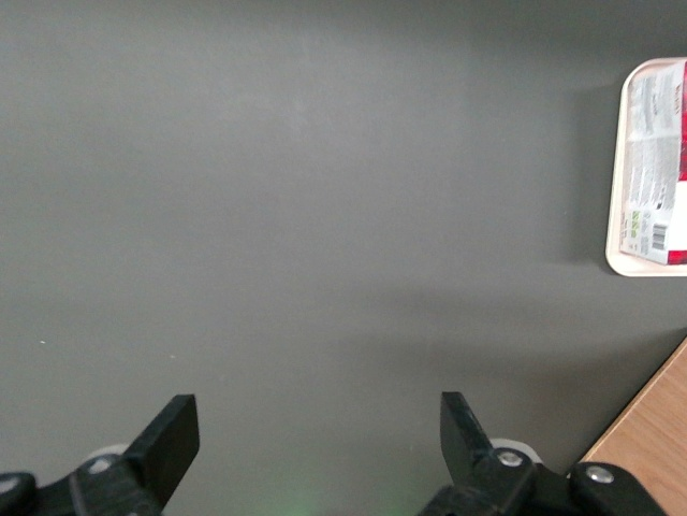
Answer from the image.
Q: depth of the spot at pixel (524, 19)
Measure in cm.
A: approx. 50.8 centimetres
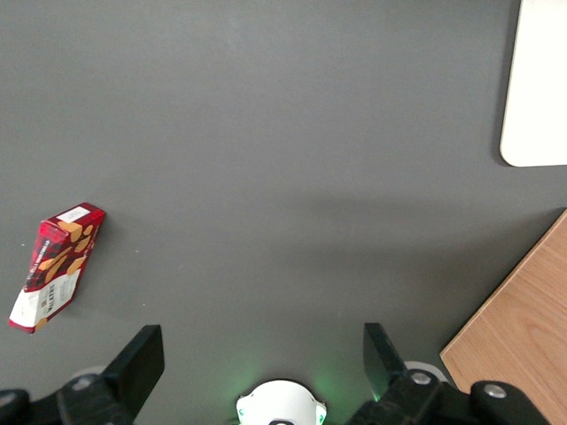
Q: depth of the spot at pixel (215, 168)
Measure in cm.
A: approx. 56.8 centimetres
